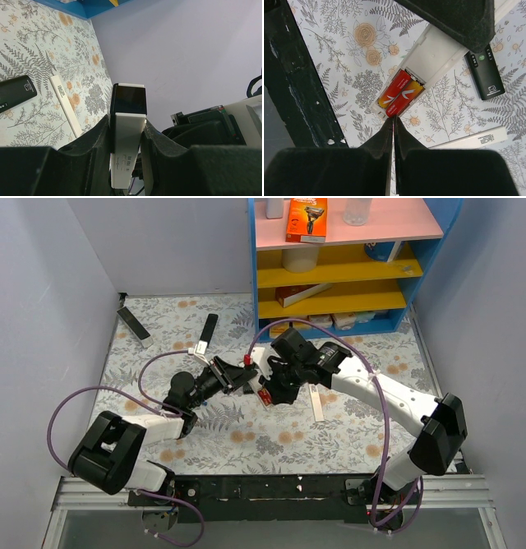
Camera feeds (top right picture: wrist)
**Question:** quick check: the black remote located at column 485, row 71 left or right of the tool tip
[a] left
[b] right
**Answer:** b

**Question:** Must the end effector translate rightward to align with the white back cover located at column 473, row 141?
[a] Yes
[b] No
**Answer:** a

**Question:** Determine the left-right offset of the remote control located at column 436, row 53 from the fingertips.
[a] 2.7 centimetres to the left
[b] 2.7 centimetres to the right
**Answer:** b

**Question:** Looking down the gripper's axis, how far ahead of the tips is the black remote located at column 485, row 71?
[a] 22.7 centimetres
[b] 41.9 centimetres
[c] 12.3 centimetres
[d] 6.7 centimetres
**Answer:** c

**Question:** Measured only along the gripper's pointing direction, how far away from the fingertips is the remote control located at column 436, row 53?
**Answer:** 0.6 centimetres

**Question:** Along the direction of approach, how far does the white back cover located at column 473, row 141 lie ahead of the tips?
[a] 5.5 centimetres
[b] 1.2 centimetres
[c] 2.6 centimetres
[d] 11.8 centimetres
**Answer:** a

